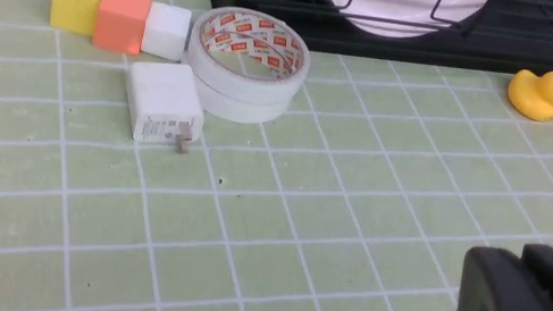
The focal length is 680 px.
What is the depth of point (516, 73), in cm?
65.8
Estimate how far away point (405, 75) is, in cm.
60.9
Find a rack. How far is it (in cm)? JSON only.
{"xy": [538, 24], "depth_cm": 69.9}
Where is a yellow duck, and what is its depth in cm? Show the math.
Pixel: (541, 98)
Opposite edges: (538, 121), (541, 77)
Apparent size = √((541 − 538)² + (121 − 77)²) = 44 px
Physical size ≈ 3.8 cm
Depth = focal length × physical size / apparent size = 680 × 3.8 / 44 = 58.7 cm
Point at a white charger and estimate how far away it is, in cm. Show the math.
Pixel: (167, 115)
Opposite edges: (130, 107), (201, 107)
Apparent size = 201 − 130 = 71 px
Physical size ≈ 4.8 cm
Depth = focal length × physical size / apparent size = 680 × 4.8 / 71 = 46.0 cm
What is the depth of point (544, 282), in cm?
9.7
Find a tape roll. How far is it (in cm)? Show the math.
Pixel: (241, 98)
Opposite edges: (187, 47), (301, 85)
Apparent size = √((301 − 187)² + (85 − 47)²) = 120 px
Physical size ≈ 8.9 cm
Depth = focal length × physical size / apparent size = 680 × 8.9 / 120 = 50.4 cm
